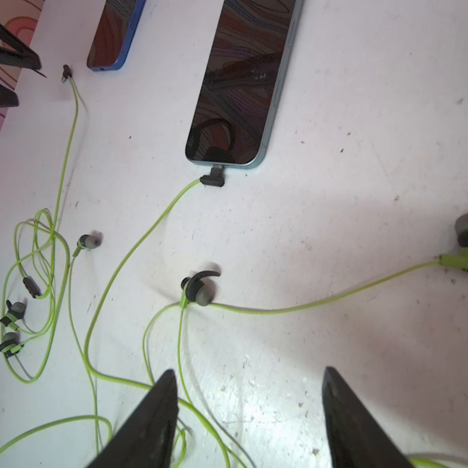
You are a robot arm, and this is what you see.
Operator: Which side of the fingers is the light-blue-edged phone on, and how far over?
Robot: Centering the tool tip on the light-blue-edged phone calls for a sideways translation of 0.6cm to the left.
Operator: fingertips to the light-blue-edged phone, forward component along the gripper's axis only?
Robot: The approach depth from the fingertips to the light-blue-edged phone is about 16.3cm.
Operator: wrist cam says up or down from the tool axis for the light-blue-edged phone?
Robot: In my own camera frame, to point at the light-blue-edged phone I have to go up.
